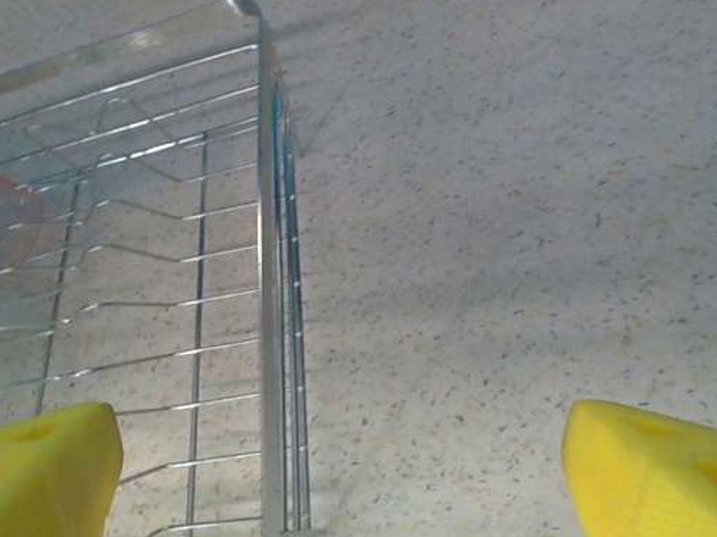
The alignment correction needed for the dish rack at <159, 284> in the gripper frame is 12.1 centimeters to the left and 13.8 centimeters down.
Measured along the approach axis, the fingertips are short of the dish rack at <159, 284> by 26.0 centimeters.
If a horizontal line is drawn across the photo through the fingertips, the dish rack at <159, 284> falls above it.
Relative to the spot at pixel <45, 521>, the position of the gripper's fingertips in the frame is higher.
